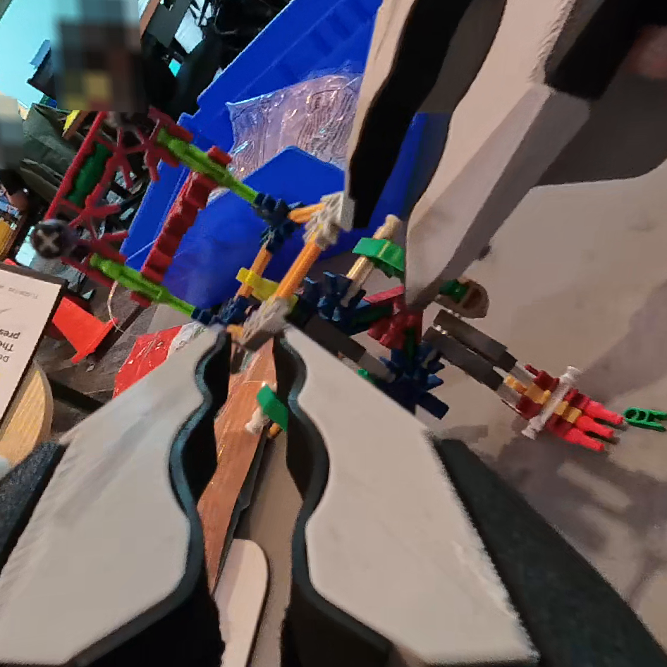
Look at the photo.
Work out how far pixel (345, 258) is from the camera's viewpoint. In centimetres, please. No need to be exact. I'd say 45 centimetres.
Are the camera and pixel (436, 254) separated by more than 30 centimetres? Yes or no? No.
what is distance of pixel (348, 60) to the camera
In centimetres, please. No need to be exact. I'd estimate 52 centimetres.
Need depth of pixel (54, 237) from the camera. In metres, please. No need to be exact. That's 0.14 metres.
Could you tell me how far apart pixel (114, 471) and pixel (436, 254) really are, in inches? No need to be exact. ~4 inches
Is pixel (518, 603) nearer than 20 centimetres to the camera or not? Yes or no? Yes.
